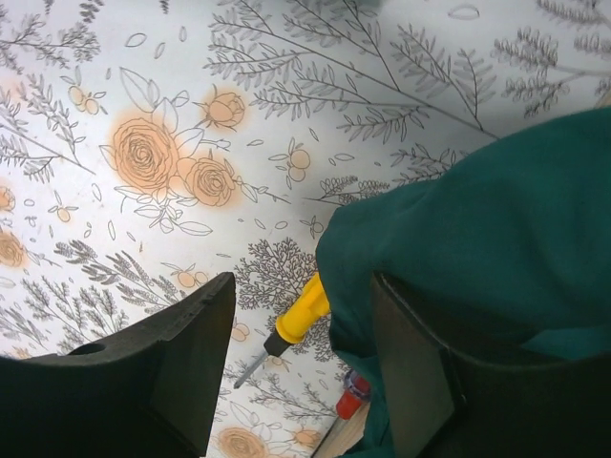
The cloth at 501,240 doesn't move. Which way, right or left, does the yellow-handled screwdriver at 310,305 need to travel in the image to reach it?
Answer: right
Would getting the yellow-handled screwdriver at 310,305 to the cloth at 501,240 involve moving it closer to the camera or farther from the camera?
Answer: closer
